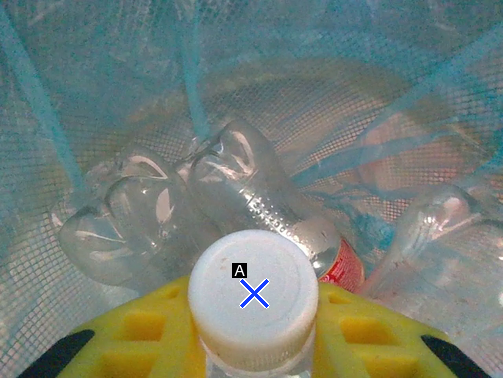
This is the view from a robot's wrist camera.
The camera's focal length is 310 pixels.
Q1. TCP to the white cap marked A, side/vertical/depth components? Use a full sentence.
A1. Reaching the white cap marked A means the fingers travel 0.0 inches to the left, 0.8 inches up and 0.7 inches back.

